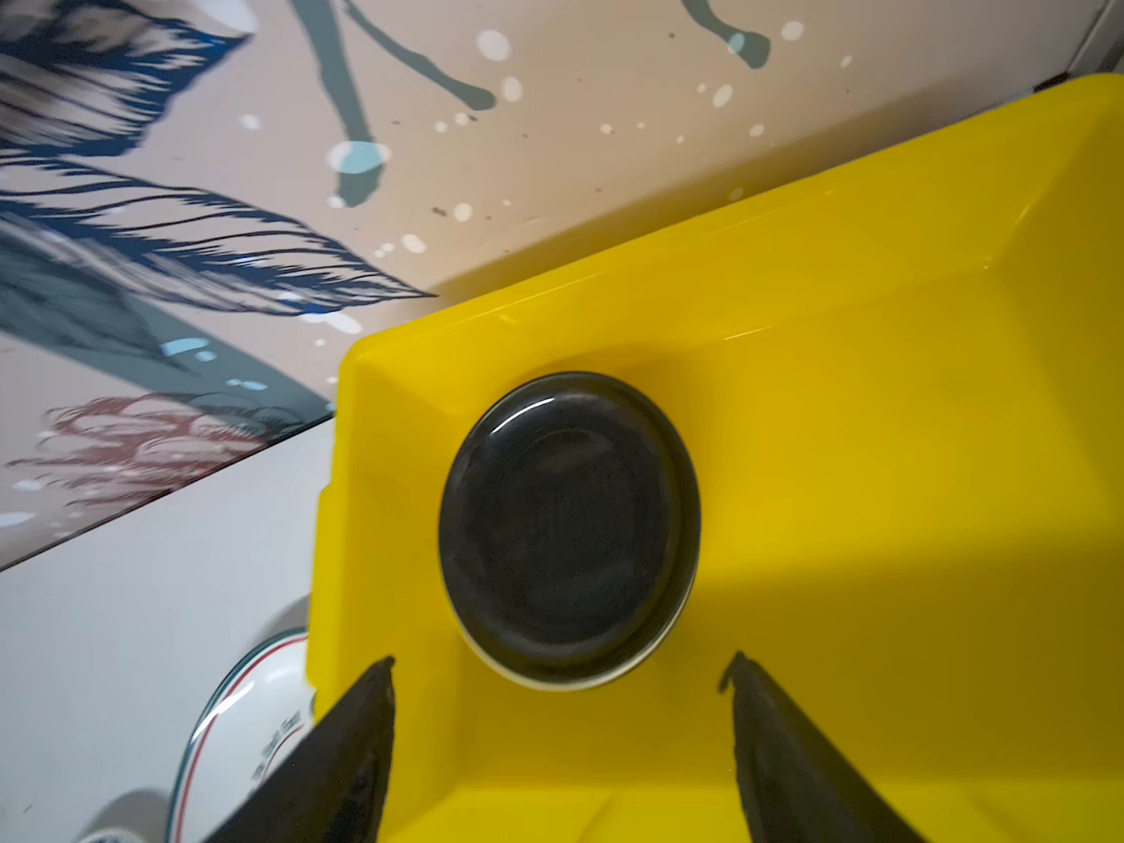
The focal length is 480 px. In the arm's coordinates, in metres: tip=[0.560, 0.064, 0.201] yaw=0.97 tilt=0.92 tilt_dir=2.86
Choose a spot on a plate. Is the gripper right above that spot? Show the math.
Plate: pixel (256, 721)
Where the gripper would land: (693, 644)
Offset right in the image ≈ -0.299 m
Offset up in the image ≈ -0.046 m
Image right, in the arm's axes = (cos(yaw), sin(yaw)) = (cos(0.97), sin(0.97)) = (0.565, 0.825)
Image up, in the arm's axes = (-sin(yaw), cos(yaw)) = (-0.825, 0.565)
Move = offset right · image right + offset up · image up = -0.299 · (0.565, 0.825) + (-0.046) · (-0.825, 0.565) = (-0.131, -0.273) m
Goal = tip + move = (0.560, 0.064) + (-0.131, -0.273) = (0.429, -0.209) m
Distance to move = √((-0.131)² + (-0.273)²) = 0.303 m
Lined up (within 0.02 m)? 0.303 ≥ 0.02, so no
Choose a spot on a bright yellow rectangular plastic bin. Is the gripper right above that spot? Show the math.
Bright yellow rectangular plastic bin: pixel (930, 346)
Where the gripper would land: (693, 644)
Offset right in the image ≈ 0.137 m
Offset up in the image ≈ 0.134 m
Image right, in the arm's axes = (cos(yaw), sin(yaw)) = (cos(0.97), sin(0.97)) = (0.565, 0.825)
Image up, in the arm's axes = (-sin(yaw), cos(yaw)) = (-0.825, 0.565)
Move = offset right · image right + offset up · image up = 0.137 · (0.565, 0.825) + 0.134 · (-0.825, 0.565) = (-0.033, 0.189) m
Goal = tip + move = (0.560, 0.064) + (-0.033, 0.189) = (0.527, 0.253) m
Distance to move = √((-0.033)² + 0.189²) = 0.192 m
Lined up (within 0.02 m)? 0.192 ≥ 0.02, so no
